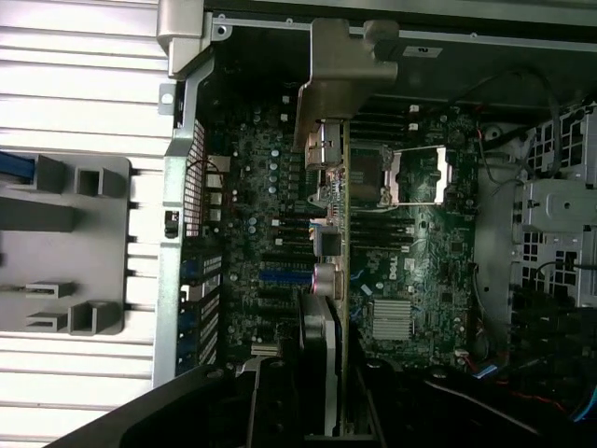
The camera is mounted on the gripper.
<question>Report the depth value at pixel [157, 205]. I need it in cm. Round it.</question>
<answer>It's 43 cm away.</answer>
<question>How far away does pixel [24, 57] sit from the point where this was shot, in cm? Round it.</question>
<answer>Close to 43 cm.</answer>
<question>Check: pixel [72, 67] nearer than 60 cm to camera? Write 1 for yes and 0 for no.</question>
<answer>1</answer>
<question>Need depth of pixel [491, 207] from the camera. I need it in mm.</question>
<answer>About 434 mm from the camera.</answer>
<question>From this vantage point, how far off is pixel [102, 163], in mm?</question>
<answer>I'd estimate 427 mm.</answer>
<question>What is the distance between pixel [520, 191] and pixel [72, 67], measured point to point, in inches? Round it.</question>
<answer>I'd say 22 in.</answer>
